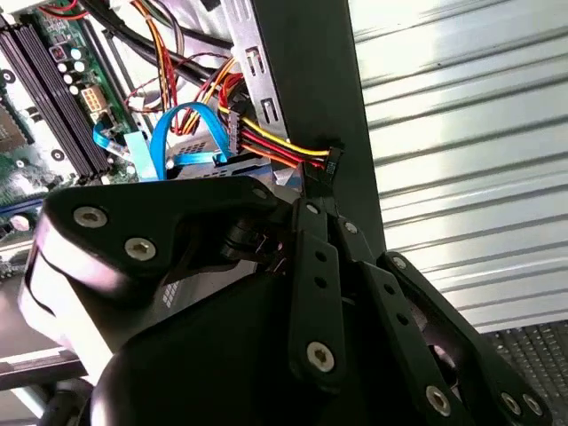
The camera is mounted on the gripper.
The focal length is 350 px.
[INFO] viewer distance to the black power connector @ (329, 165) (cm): 15.9
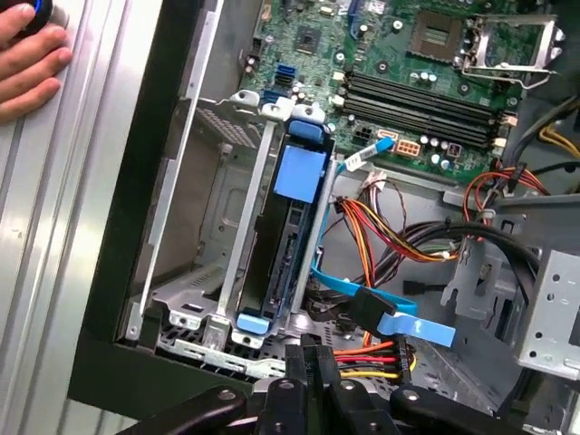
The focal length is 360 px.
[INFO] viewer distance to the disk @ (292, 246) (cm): 19.3
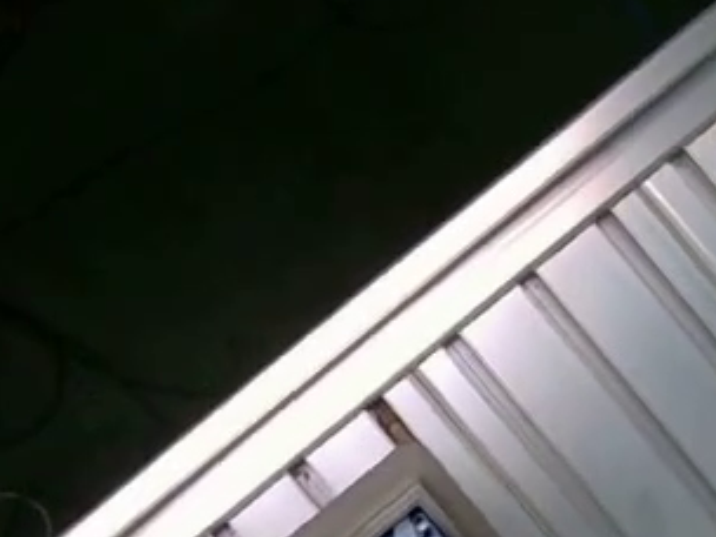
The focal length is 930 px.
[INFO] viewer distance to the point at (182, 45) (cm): 126.7
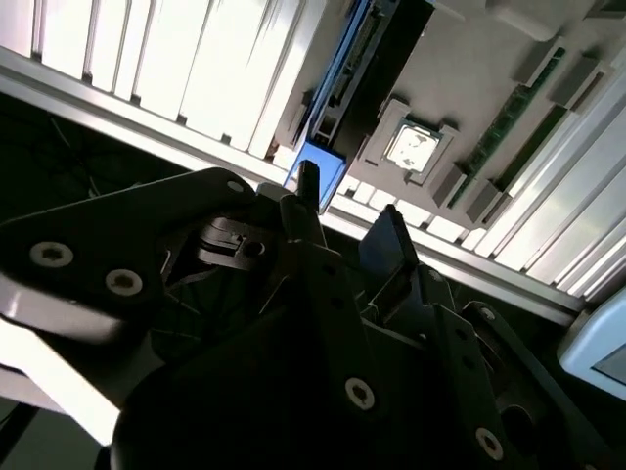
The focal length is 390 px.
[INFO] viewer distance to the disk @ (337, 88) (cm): 16.3
